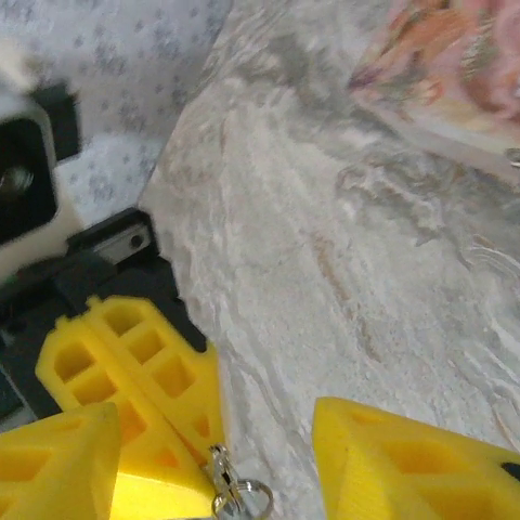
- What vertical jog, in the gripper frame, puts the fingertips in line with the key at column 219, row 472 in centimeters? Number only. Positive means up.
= -2.2
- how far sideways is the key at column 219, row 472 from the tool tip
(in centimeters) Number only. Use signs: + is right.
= 0.1
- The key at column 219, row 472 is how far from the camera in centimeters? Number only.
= 10.7
